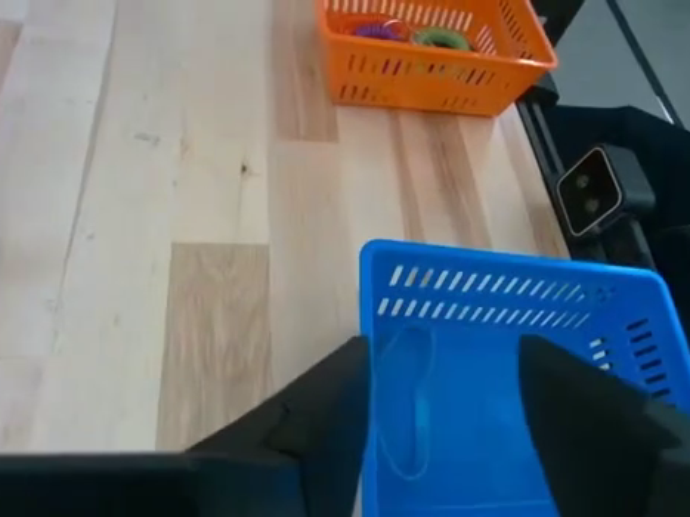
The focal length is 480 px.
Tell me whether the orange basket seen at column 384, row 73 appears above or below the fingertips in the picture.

In the picture, the orange basket seen at column 384, row 73 is above the fingertips.

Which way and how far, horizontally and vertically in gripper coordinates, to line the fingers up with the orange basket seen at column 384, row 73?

The gripper should go 2.4 cm left and 6.9 cm up.

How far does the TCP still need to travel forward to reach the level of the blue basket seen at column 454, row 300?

11.8 cm or so.

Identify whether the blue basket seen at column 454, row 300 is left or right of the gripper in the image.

Right, I think.

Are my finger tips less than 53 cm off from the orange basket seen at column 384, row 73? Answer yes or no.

Yes.

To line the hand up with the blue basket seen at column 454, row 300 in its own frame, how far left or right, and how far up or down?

The sideways and vertical offset from the gripper's axis to the blue basket seen at column 454, row 300 is 1.3 cm right and 3.8 cm down.

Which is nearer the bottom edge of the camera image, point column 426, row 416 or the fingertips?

Point column 426, row 416 is closer to the bottom edge than the fingertips.

